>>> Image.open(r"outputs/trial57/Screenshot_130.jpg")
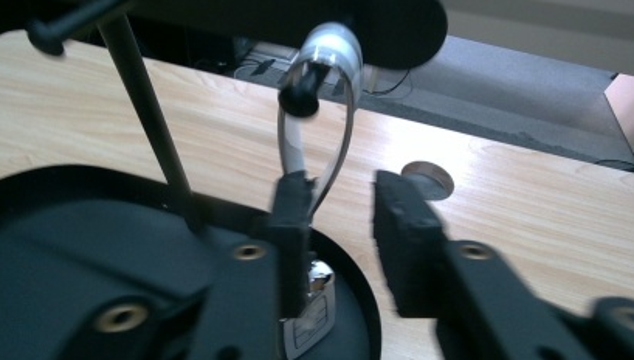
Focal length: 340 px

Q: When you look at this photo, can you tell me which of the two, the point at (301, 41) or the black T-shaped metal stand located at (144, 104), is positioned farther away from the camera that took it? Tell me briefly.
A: It would be the black T-shaped metal stand located at (144, 104).
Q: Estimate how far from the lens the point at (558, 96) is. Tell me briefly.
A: Close to 172.5 centimetres.
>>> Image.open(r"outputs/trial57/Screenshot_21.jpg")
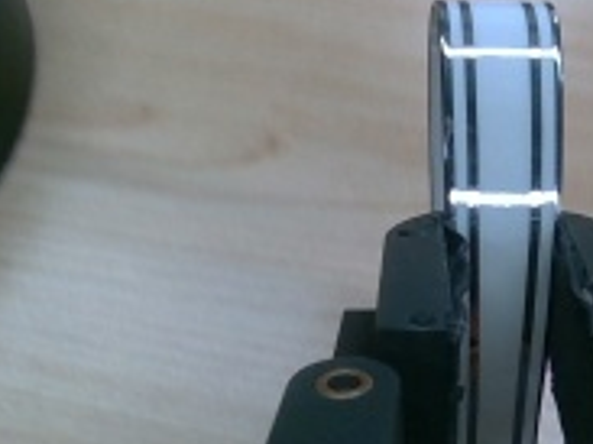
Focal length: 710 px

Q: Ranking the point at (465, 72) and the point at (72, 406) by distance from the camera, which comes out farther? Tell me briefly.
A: The point at (72, 406) is further away.
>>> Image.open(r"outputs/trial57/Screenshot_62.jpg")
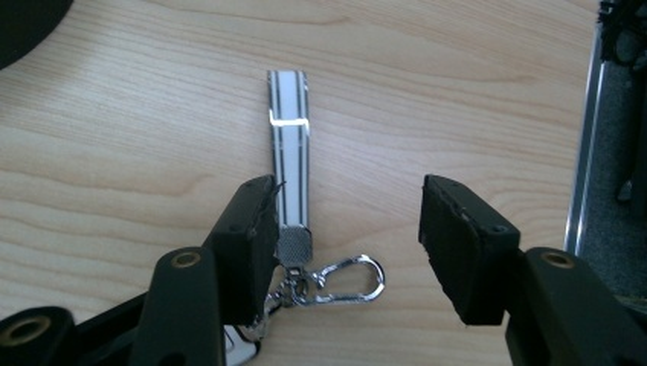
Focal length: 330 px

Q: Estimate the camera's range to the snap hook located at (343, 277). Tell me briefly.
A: 16.5 centimetres.
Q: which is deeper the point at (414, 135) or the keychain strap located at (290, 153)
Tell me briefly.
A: My answer is the point at (414, 135).
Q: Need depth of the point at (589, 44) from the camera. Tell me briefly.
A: Maybe 19.9 centimetres.
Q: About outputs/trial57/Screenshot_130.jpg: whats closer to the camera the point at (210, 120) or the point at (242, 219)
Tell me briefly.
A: Going with the point at (242, 219).
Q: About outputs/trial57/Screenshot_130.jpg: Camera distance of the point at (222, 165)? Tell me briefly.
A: 31.2 centimetres or so.
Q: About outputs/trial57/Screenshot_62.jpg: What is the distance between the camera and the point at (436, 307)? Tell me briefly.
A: Around 17.2 centimetres.
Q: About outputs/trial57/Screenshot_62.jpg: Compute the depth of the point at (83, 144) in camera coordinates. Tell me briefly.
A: It's about 14.9 centimetres away.
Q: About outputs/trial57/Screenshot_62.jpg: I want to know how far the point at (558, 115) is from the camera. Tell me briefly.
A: 19.2 centimetres or so.
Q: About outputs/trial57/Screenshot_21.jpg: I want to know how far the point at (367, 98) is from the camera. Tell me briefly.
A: I'd say 20.1 centimetres.
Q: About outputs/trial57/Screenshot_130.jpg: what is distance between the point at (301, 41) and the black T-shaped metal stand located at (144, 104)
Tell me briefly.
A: It's about 10.8 centimetres.
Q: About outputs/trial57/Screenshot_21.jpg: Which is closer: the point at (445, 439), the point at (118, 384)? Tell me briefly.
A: The nearer one is the point at (445, 439).
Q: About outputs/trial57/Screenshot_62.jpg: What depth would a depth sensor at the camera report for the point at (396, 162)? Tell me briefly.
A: I'd say 17.3 centimetres.
